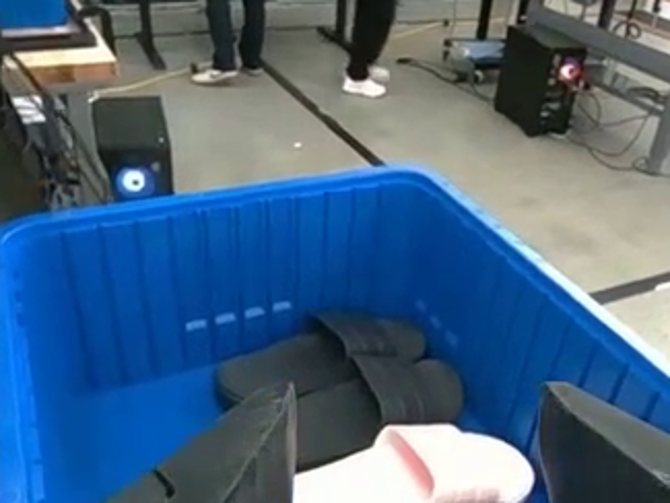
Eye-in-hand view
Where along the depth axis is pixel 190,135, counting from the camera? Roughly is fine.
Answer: It's roughly 140 in from the lens.
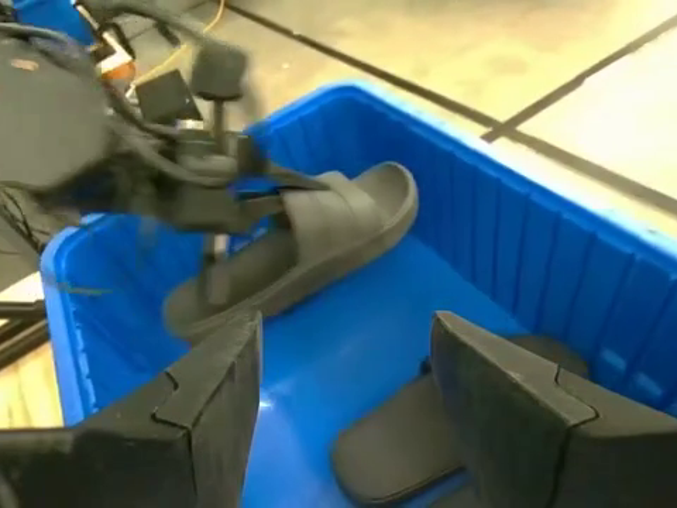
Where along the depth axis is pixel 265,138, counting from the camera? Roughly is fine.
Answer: It's roughly 23 in from the lens.
